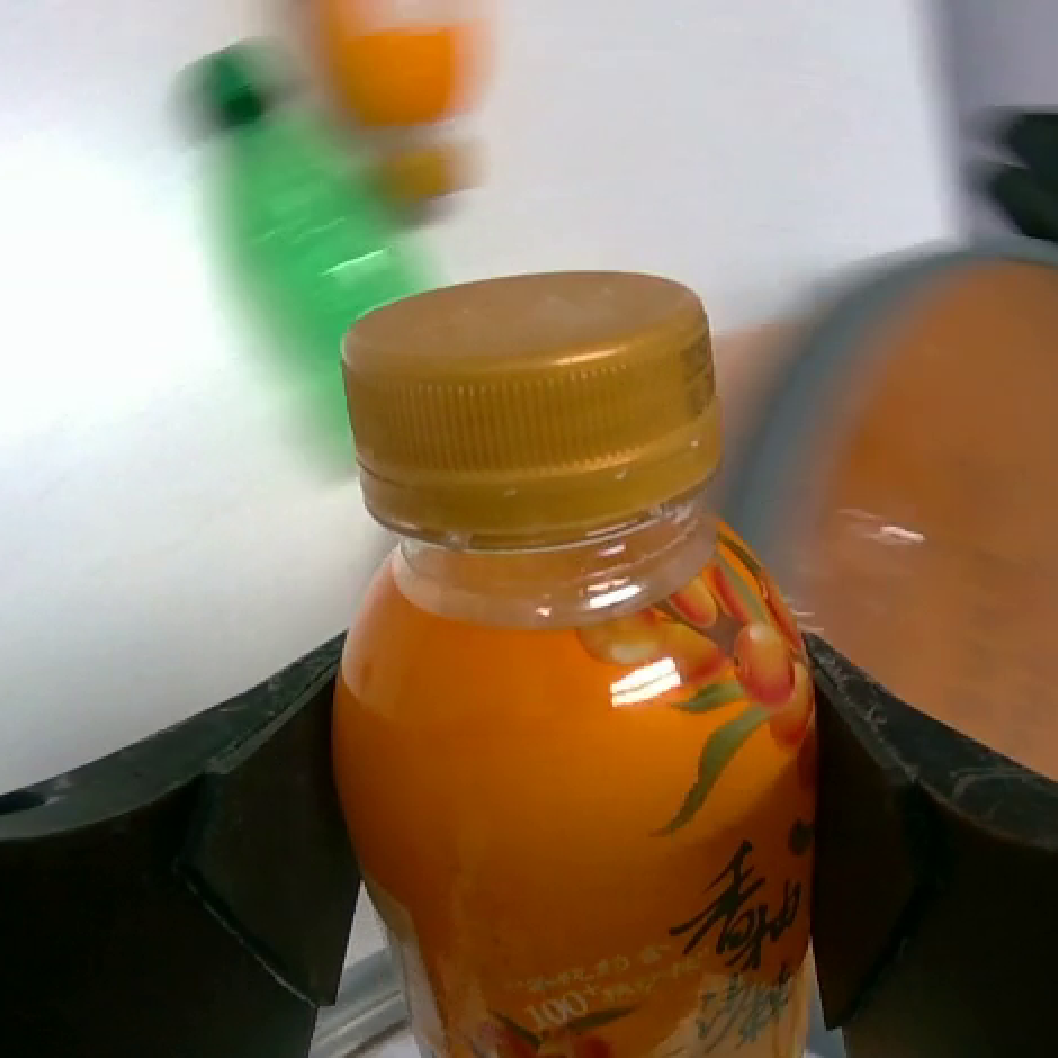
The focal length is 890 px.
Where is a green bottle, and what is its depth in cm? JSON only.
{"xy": [316, 253], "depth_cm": 34.4}
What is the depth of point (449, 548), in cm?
9.5
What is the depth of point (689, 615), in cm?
9.9
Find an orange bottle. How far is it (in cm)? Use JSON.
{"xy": [401, 57], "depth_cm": 33.9}
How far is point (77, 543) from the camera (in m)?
0.325
